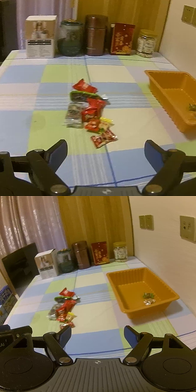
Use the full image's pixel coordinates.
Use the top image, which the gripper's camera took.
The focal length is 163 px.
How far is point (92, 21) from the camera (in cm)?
67.4
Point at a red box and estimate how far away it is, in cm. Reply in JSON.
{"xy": [121, 39], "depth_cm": 75.3}
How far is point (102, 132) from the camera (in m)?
0.388
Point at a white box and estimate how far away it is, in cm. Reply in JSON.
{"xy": [41, 37], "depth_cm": 62.6}
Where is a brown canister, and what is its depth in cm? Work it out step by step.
Position in the image: (95, 35)
Edges: (85, 34), (105, 36)
Size in pixels = sqrt((105 - 85)**2 + (36 - 34)**2) = 20 px
Actual size ~ 9.2 cm
Distance = focal length * actual size / size in pixels = 163 * 9.2 / 20 = 75.0 cm
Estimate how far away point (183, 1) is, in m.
0.648
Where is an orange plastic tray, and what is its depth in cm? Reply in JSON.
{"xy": [174, 78], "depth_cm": 58.3}
